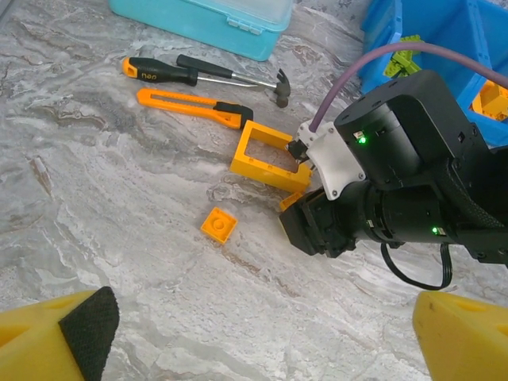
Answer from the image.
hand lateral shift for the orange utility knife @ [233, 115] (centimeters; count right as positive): -4
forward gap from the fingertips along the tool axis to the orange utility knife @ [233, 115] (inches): 14
